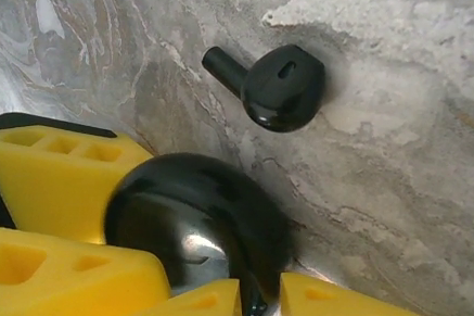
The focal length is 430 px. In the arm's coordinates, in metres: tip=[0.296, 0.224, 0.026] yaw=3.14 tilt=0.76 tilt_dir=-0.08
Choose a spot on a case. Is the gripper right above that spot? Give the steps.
Case: pixel (195, 225)
Spot straight below the gripper: (261, 293)
Error right in the image ≈ -0.014 m
Error up in the image ≈ 0.015 m
Image right, in the arm's axes = (cos(yaw), sin(yaw)) = (cos(3.14), sin(3.14)) = (-1.000, 0.002)
Image up, in the arm's axes = (-sin(yaw), cos(yaw)) = (-0.002, -1.000)
Move = error right * image right + error up * image up = -0.014 * (-1.000, 0.002) + 0.015 * (-0.002, -1.000) = (0.014, -0.015) m
New position = tip + move = (0.296, 0.224) + (0.014, -0.015) = (0.310, 0.209) m
Distance to move = sqrt(0.014^2 + (-0.015)^2) = 0.021 m
Lined up (within 0.02 m)? 0.021 >= 0.02, so no
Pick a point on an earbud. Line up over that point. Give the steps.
Earbud: pixel (277, 87)
Spot straight below the gripper: (261, 293)
Error right in the image ≈ 0.002 m
Error up in the image ≈ 0.047 m
Image right, in the arm's axes = (cos(yaw), sin(yaw)) = (cos(3.14), sin(3.14)) = (-1.000, 0.002)
Image up, in the arm's axes = (-sin(yaw), cos(yaw)) = (-0.002, -1.000)
Move = error right * image right + error up * image up = 0.002 * (-1.000, 0.002) + 0.047 * (-0.002, -1.000) = (-0.002, -0.047) m
New position = tip + move = (0.296, 0.224) + (-0.002, -0.047) = (0.294, 0.177) m
Distance to move = sqrt((-0.002)^2 + (-0.047)^2) = 0.047 m
Lined up before moving (within 0.02 m)? 0.047 >= 0.02, so no
